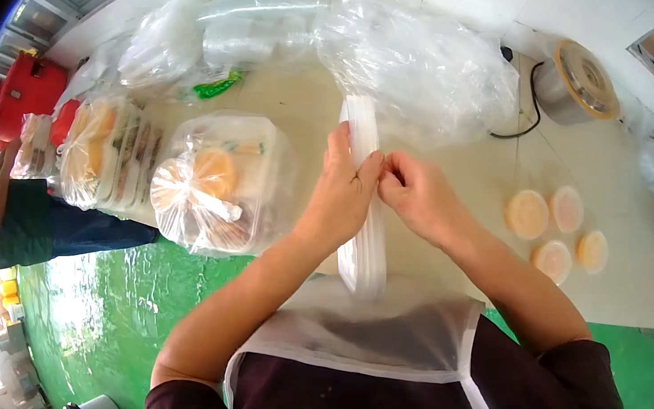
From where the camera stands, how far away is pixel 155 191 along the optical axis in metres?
0.431

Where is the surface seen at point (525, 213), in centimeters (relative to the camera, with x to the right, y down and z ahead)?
(36.2, 0.6, 40.8)

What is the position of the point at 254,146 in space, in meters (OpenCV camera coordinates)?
(-0.119, -0.096, 0.431)

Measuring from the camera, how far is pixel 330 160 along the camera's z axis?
25.4 cm

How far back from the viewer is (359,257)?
259 mm

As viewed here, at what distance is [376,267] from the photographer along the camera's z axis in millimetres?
260

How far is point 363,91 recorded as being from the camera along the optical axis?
387 mm

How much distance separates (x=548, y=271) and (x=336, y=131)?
0.465 m

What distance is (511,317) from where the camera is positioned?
0.219 metres

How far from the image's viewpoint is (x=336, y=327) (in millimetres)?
201

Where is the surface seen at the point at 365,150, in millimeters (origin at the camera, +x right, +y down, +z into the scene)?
(37, -55, 271)

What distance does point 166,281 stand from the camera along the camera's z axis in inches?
58.68

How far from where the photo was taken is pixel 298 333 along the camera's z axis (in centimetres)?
18.8
